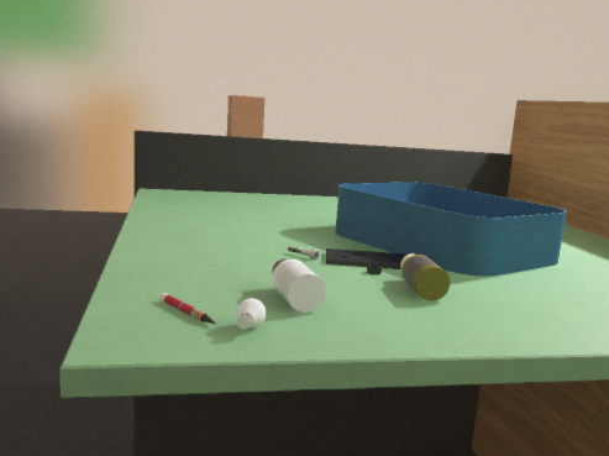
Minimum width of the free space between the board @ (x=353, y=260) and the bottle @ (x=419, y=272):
5 centimetres
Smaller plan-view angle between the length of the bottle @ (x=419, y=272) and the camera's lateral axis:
83 deg
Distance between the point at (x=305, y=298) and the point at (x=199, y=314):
12 centimetres
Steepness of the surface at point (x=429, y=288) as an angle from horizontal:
90 deg
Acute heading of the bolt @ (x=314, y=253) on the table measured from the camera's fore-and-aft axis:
53 deg
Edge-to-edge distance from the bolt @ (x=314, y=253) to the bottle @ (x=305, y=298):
15 centimetres
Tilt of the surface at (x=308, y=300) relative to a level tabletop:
90 deg
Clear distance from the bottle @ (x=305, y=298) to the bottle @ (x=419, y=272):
13 centimetres
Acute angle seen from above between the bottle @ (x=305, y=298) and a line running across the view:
73 deg
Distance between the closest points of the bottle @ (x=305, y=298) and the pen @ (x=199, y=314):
9 centimetres
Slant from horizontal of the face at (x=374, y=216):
90 deg
